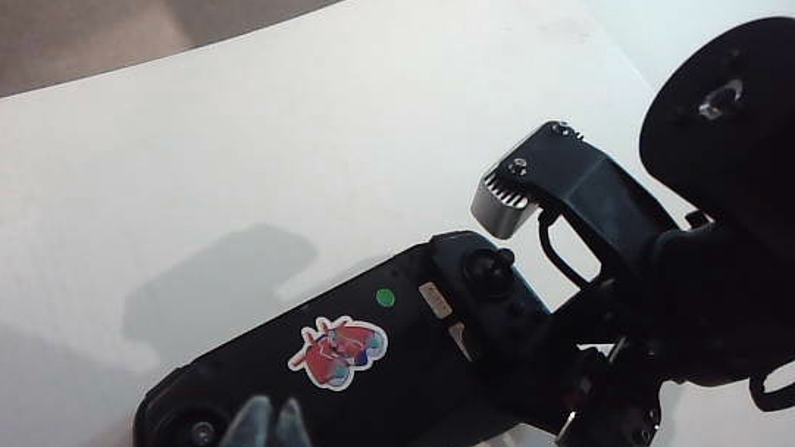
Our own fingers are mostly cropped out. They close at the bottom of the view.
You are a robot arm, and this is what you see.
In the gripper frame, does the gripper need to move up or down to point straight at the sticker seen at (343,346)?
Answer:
down
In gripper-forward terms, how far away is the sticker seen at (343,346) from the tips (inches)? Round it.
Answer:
~7 in
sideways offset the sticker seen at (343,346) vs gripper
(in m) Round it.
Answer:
0.01 m right
